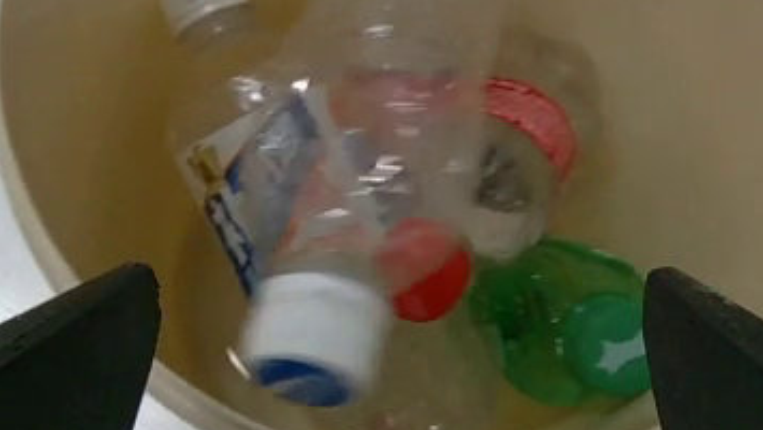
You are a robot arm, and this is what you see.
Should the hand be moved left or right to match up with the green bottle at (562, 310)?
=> Should be right.
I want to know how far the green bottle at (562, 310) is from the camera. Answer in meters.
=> Approximately 0.290 m.
